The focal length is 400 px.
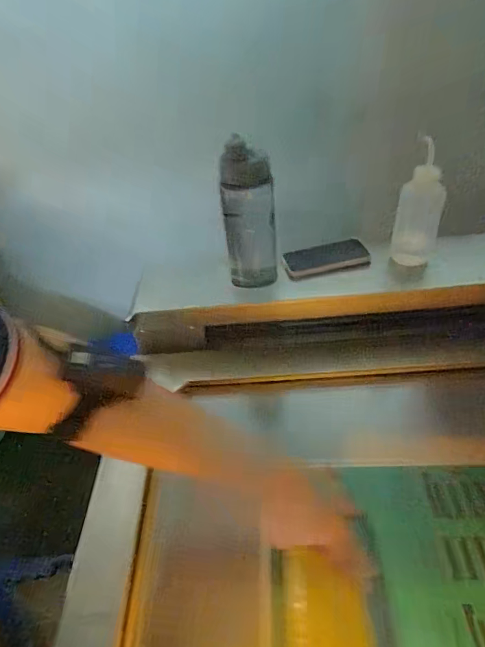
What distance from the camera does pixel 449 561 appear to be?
0.488 metres

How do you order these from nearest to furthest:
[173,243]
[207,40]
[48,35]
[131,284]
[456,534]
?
[207,40]
[456,534]
[48,35]
[173,243]
[131,284]

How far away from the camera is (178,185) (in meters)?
0.994

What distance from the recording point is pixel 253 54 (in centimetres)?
43.6

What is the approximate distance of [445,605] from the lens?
1.497 feet

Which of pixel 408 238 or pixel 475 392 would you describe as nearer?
pixel 475 392

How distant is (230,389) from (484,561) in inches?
17.02

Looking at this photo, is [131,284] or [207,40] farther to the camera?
[131,284]

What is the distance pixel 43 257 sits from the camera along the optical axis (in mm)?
1419

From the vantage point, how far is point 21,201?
1.210 metres

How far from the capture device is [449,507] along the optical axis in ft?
1.736

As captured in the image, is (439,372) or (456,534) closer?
(456,534)

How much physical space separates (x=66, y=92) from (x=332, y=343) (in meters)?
0.727

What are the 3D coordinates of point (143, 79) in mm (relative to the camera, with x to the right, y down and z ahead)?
(-156, -386, 630)

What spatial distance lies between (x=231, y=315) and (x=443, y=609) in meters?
0.513

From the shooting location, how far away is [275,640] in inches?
17.39

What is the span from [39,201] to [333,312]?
96.5 centimetres

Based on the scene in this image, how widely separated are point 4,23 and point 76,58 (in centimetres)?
16.4

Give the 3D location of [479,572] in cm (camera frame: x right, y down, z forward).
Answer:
(28.5, 29.9, 47.8)

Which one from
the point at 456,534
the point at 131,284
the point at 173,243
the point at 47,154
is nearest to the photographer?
the point at 456,534

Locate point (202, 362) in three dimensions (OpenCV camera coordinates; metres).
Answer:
(-0.077, 0.076, 0.770)

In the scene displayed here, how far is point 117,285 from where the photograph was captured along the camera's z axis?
4.673 ft

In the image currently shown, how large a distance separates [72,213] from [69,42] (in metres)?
0.579
